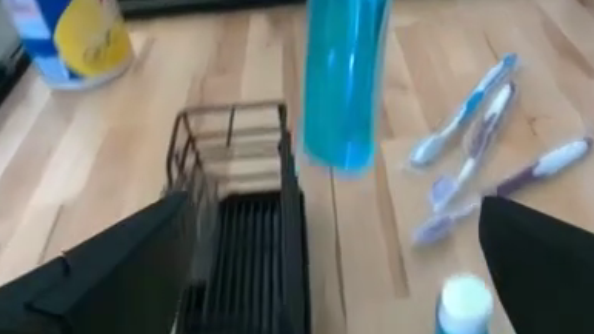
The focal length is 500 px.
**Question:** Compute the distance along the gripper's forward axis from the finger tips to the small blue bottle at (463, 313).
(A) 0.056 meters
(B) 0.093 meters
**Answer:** B

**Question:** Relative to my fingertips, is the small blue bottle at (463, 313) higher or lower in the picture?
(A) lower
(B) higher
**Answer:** A

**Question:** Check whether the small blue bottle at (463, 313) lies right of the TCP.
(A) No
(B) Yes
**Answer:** B

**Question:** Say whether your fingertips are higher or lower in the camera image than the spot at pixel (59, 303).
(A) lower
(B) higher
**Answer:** B

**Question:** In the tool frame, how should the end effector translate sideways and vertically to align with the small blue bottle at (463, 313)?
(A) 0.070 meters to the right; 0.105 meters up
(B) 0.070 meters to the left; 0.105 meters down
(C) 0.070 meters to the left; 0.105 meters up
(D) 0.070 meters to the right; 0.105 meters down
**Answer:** D

